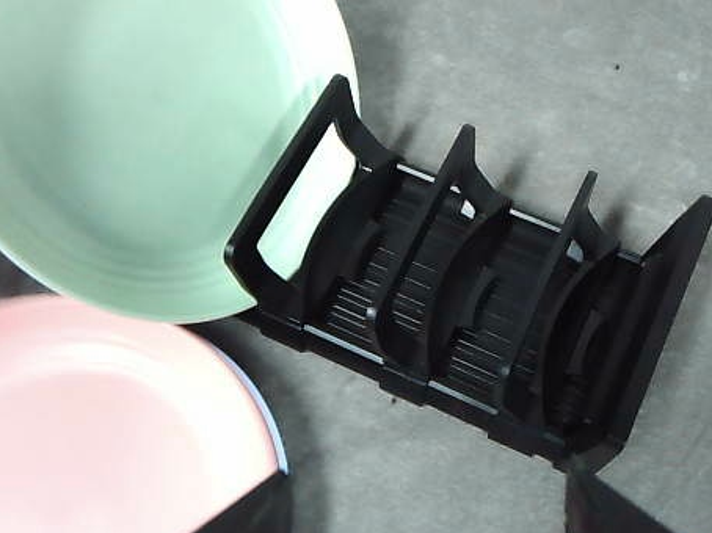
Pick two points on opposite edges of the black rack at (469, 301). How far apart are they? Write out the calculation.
Actual size ≈ 17.9 cm
Edge pixels: (262, 186), (662, 343)
Apparent size = √((662 - 262)² + (343 - 186)²) = 430 px
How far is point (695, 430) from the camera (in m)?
0.34
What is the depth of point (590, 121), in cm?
40.8
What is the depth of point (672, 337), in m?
0.36
